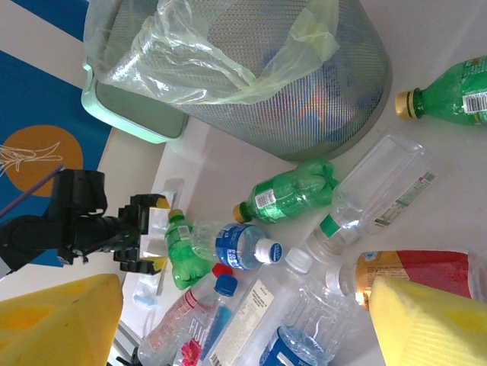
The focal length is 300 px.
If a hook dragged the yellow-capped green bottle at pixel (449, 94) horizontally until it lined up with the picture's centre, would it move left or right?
left

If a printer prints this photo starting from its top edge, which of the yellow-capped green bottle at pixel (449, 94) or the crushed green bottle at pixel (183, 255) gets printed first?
the yellow-capped green bottle

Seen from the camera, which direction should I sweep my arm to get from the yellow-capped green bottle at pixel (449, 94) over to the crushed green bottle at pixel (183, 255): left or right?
left

